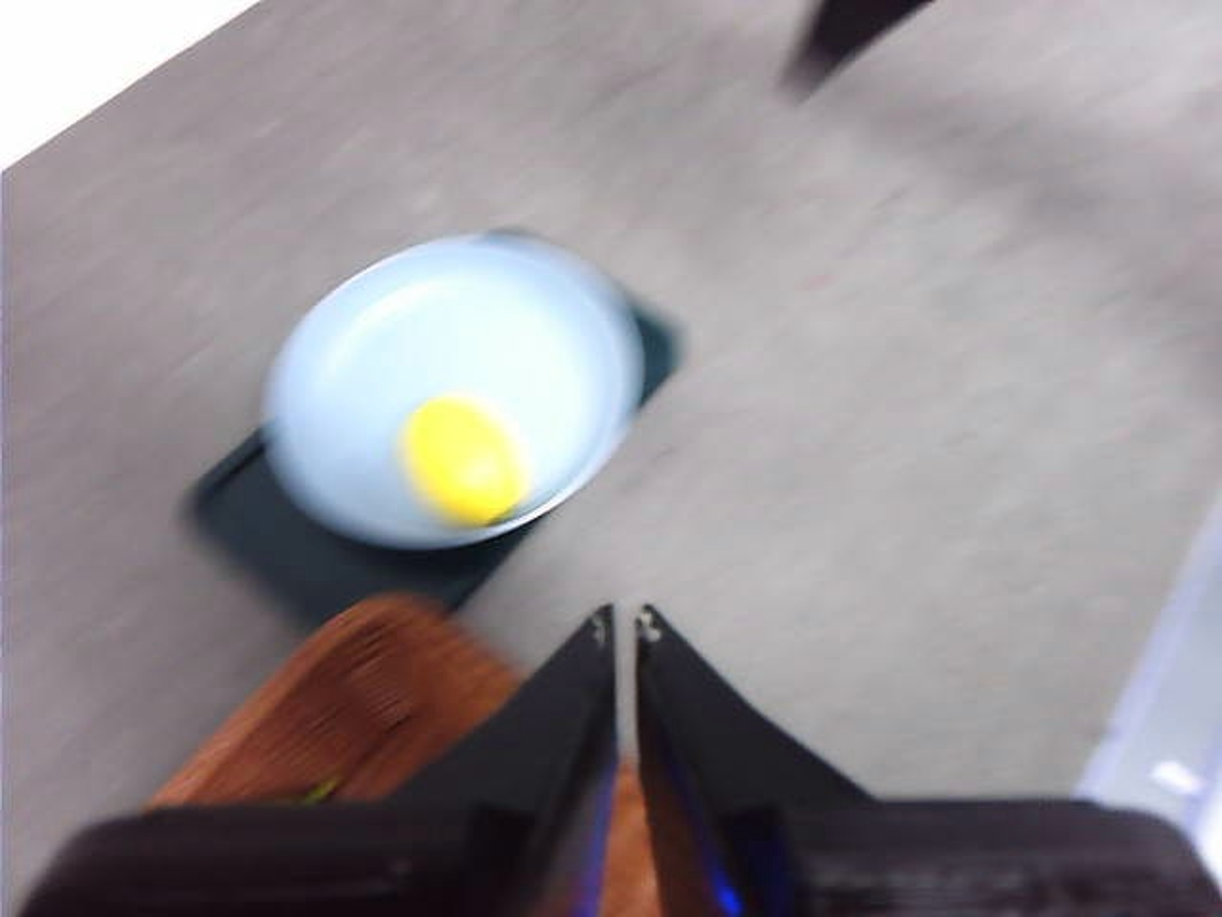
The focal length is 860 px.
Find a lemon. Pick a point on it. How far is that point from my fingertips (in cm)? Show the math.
Where the fingertips would meet: at (625, 635), depth ≈ 13.3 cm
Lemon: at (466, 459), depth ≈ 44.4 cm
Ahead = object depth − fingertip depth = 44.4 − 13.3 = 31.1 cm
Right of the fingertips ≈ -8.1 cm
Down from the fingertips ≈ -2.7 cm
Straight-line distance = √(ahead² + right² + down²) = √(31.1² + (-8.1)² + (-2.7)²) = 32.3 cm
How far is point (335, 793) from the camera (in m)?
0.41
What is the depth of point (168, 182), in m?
0.63
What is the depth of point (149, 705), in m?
0.44
